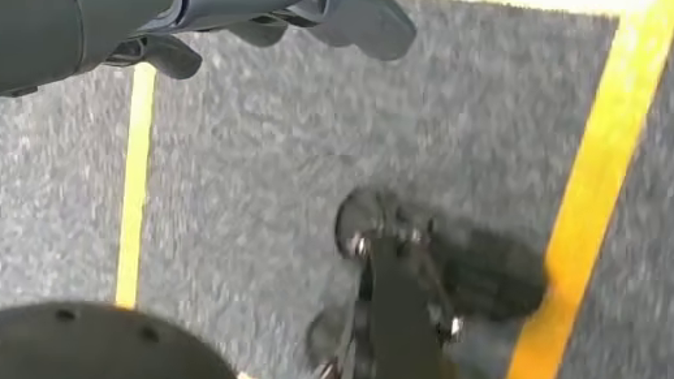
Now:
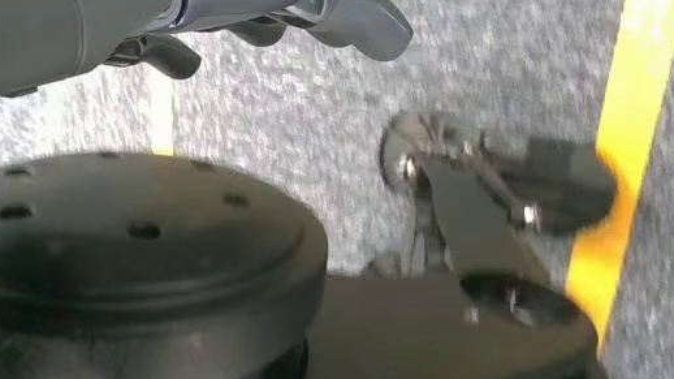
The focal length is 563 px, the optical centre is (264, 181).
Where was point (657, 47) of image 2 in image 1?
[616, 153]
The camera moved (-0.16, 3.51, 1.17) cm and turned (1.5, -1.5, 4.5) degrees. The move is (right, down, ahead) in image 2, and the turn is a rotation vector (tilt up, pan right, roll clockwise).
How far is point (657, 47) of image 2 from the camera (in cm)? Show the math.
Same point in image 1: (616, 153)
Lens distortion: small
Without the rotation = (616, 153) rotated by (-1.5, 1.5, -4.5) degrees = (633, 139)
Parallax in y = 139 - 47 = 92 px
Pixels from centre = 139 - 181 = -42 px
Depth = (focal length * move down - pixels from centre * move ahead) / parallax = (563 * 3.51 - (-42) * 1.17) / 92 = (1976.13 - (-49.14)) / 92 = 2025.27 / 92 = 22.0 cm
